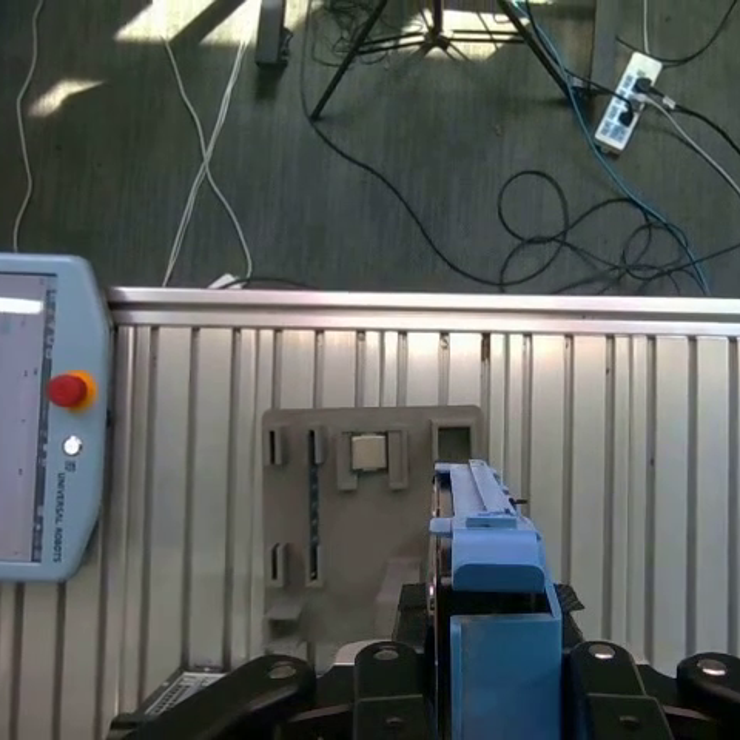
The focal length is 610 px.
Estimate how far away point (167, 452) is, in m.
0.581
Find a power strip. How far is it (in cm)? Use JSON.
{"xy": [617, 127], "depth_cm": 143.5}
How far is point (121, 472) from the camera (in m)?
0.581
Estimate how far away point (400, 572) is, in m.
0.532
